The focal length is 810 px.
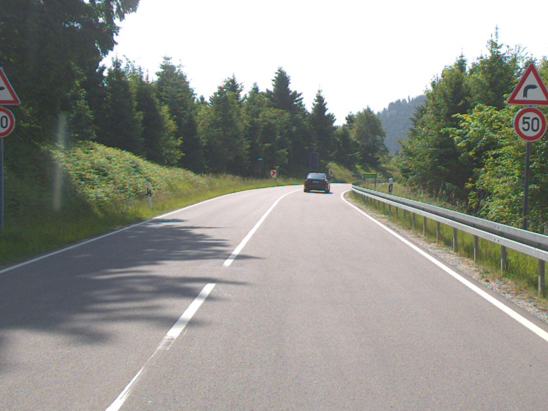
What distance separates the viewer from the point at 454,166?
4484 cm

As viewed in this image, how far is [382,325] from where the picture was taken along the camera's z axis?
8027 millimetres

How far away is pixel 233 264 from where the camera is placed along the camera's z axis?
1293cm

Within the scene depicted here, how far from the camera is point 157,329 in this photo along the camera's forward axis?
25.7 feet

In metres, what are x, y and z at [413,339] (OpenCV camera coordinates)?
(1.27, 1.16, 7.36)

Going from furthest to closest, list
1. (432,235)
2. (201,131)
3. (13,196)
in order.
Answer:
(201,131)
(13,196)
(432,235)

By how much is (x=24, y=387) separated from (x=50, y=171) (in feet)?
75.5

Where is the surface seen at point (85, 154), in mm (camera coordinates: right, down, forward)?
(-7709, -1984, 33502)

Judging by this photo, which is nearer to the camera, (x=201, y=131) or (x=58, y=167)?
(x=58, y=167)

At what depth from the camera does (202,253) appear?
14.8 m

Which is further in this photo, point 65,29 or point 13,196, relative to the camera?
point 65,29

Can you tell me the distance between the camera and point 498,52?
46.9 metres

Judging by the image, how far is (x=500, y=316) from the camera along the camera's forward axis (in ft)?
27.9

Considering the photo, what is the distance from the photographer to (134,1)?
105 feet

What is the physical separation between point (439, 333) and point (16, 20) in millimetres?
23636

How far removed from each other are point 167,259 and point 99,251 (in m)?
2.41

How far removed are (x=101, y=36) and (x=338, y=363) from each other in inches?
976

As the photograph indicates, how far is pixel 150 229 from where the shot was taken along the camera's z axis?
21.0 m

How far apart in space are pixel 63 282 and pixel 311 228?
9.99 meters

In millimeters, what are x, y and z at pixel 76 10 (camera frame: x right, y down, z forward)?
(-7028, -6629, 29016)

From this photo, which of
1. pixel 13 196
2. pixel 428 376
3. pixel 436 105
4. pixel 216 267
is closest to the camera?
pixel 428 376

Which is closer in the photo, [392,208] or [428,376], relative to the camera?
[428,376]

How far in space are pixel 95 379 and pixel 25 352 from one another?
4.40 ft
